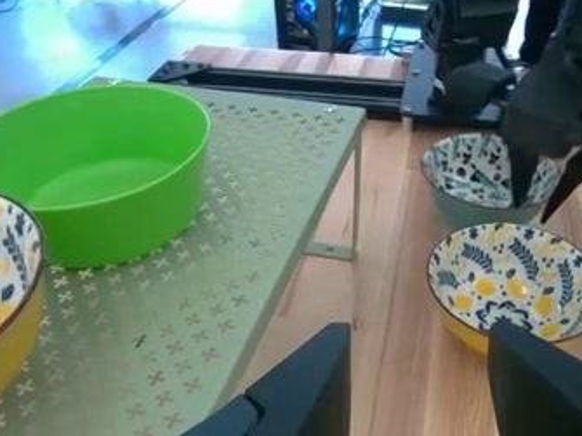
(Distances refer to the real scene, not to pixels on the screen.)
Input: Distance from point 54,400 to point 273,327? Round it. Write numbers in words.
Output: Eight inches.
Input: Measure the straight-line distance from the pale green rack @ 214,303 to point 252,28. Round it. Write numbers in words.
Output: One hundred twenty-seven inches.
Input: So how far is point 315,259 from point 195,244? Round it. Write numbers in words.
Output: Eight inches.
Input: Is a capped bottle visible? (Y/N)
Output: N.
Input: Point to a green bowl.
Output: 82,164
